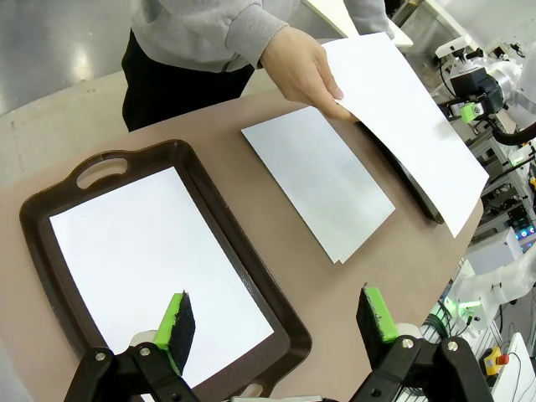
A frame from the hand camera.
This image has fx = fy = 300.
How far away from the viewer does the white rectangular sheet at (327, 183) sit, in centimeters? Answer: 57.7 cm
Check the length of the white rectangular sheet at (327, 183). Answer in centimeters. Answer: 30.0 cm
